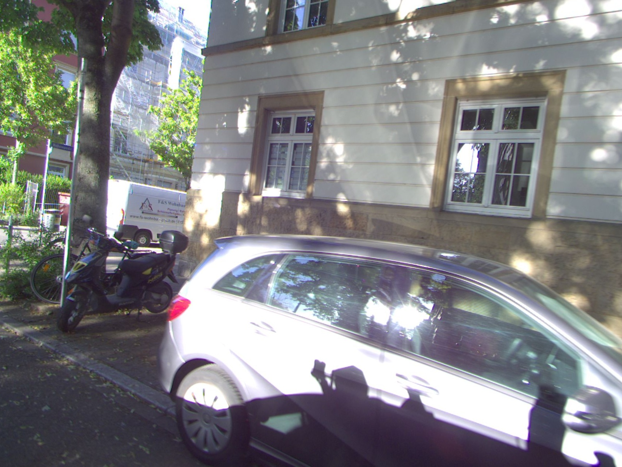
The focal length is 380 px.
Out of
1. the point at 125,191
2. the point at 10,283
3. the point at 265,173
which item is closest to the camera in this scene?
the point at 10,283

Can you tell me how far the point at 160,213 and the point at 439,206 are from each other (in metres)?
12.6

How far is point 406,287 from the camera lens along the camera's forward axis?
6.85ft

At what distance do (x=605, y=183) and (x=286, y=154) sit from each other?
5308 millimetres

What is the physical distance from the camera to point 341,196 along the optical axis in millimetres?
6949

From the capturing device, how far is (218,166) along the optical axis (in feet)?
28.1

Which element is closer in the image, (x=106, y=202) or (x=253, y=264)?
(x=253, y=264)

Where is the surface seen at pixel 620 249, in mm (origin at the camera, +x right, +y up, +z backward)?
(3901, -190, -4837)

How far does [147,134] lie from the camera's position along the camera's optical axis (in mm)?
27039

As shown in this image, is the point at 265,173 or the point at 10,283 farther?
the point at 265,173

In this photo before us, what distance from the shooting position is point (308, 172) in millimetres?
7737

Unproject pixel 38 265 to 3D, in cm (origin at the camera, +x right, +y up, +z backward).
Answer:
(-364, -41, -510)

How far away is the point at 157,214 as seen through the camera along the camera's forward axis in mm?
15570

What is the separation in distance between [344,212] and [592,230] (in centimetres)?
359

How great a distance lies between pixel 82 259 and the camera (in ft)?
15.8

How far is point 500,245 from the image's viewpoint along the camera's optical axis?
551 cm

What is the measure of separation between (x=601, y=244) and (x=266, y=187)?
5.84m

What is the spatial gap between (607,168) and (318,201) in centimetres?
431

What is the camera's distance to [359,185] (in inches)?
267

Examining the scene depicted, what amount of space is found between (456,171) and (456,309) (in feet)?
12.9

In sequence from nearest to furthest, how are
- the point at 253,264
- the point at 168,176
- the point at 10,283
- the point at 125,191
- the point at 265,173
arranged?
the point at 253,264, the point at 10,283, the point at 265,173, the point at 125,191, the point at 168,176

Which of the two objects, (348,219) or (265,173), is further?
(265,173)

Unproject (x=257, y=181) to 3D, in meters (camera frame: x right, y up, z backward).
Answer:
(-1.12, 1.04, -8.04)
